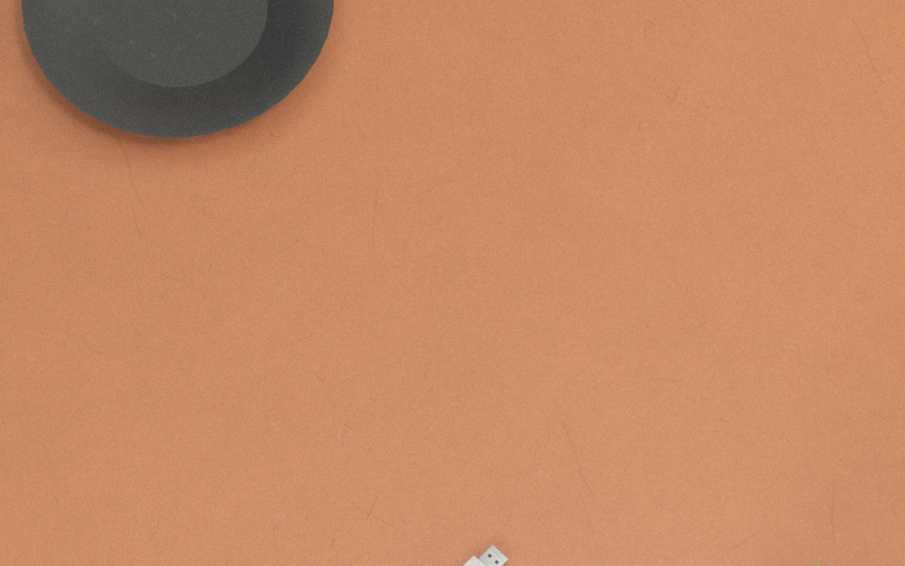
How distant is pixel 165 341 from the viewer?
5.853 ft

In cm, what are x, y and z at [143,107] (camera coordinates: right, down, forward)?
(-17.5, -9.9, 182.6)

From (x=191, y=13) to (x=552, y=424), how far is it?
12.77 inches

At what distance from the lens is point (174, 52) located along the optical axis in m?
1.849

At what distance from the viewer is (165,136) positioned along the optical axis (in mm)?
1812

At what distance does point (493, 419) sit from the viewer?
5.803ft

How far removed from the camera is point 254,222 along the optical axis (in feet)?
5.948

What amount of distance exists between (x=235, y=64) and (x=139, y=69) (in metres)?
0.055

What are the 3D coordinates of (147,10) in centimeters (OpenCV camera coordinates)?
(-17.6, -15.7, 186.0)

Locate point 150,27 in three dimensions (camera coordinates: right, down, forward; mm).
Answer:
(-174, -147, 1855)

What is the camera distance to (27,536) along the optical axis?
5.704 feet

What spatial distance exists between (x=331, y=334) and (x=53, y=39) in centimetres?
23.8

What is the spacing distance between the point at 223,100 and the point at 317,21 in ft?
0.234

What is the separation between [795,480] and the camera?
5.766 ft

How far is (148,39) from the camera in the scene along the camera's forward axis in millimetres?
1852

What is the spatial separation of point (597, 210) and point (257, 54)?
0.709 feet

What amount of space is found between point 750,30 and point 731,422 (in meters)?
0.243

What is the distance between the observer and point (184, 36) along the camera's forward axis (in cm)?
185.3
